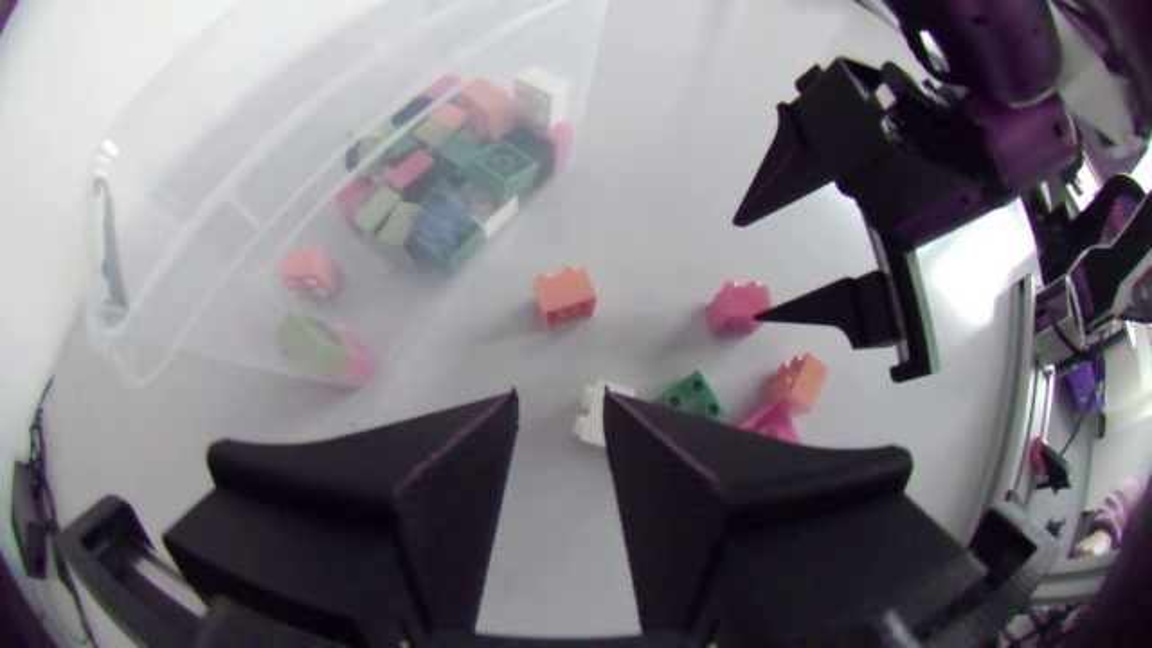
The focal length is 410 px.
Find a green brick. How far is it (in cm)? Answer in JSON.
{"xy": [501, 170], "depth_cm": 22.0}
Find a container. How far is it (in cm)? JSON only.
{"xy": [294, 243], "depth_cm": 11.6}
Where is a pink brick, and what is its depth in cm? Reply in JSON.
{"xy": [405, 171], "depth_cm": 14.8}
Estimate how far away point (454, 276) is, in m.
0.26
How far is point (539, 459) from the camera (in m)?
0.22
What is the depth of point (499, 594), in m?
0.18
